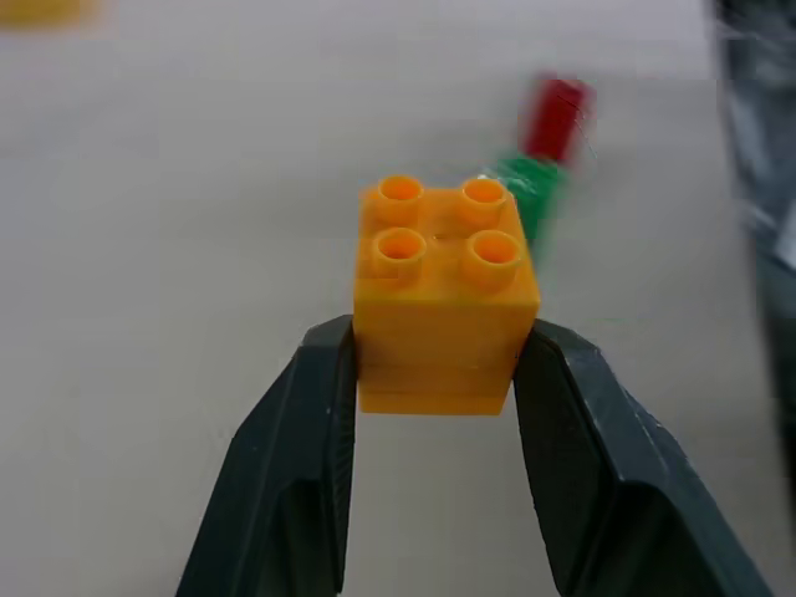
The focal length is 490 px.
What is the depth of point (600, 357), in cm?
7.6
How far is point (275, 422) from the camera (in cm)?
6.7
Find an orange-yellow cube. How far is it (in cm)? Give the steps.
Pixel: (445, 291)
Opposite edges: (354, 293), (539, 299)
Span in pixels = √((539 − 354)² + (299 − 293)²) = 185 px
Physical span ≈ 3.2 cm
Depth = focal length × physical span ÷ span in pixels = 490 × 3.2 ÷ 185 = 8.5 cm
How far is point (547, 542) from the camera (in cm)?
7.5
